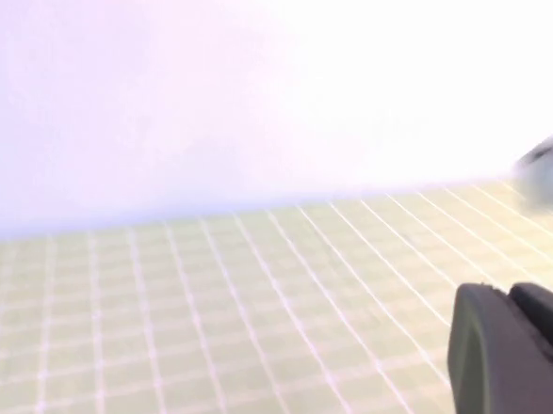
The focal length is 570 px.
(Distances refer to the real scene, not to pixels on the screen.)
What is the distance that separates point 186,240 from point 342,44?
337mm

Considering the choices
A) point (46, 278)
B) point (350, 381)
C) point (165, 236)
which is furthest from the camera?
point (165, 236)

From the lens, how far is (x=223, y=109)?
2.496 feet

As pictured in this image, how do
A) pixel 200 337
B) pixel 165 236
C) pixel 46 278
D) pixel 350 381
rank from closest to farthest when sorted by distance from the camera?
pixel 350 381 → pixel 200 337 → pixel 46 278 → pixel 165 236

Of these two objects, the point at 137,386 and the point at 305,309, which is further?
the point at 305,309

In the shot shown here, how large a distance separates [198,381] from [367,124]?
456 mm

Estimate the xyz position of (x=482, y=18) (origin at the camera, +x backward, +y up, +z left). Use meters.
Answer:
(-0.789, 0.261, -0.284)

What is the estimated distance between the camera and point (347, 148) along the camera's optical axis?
0.830m

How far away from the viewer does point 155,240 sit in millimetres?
776

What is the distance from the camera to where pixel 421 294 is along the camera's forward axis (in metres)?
0.632

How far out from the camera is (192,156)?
0.780m

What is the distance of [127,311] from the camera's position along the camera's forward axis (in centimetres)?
63.0

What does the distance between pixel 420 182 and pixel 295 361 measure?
0.438 metres

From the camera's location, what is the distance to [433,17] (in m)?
0.773

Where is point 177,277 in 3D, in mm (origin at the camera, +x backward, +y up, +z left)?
(-690, -85, 120)

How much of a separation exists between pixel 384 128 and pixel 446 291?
0.288 metres

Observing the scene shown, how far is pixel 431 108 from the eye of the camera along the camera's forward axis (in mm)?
834

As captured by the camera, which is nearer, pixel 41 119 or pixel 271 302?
pixel 271 302

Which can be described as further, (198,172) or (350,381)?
(198,172)

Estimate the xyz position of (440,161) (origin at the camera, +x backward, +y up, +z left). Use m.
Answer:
(-0.876, 0.070, -0.252)

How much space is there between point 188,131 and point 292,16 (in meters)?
0.200

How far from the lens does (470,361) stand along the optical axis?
100 mm

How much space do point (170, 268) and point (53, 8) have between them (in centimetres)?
33.1
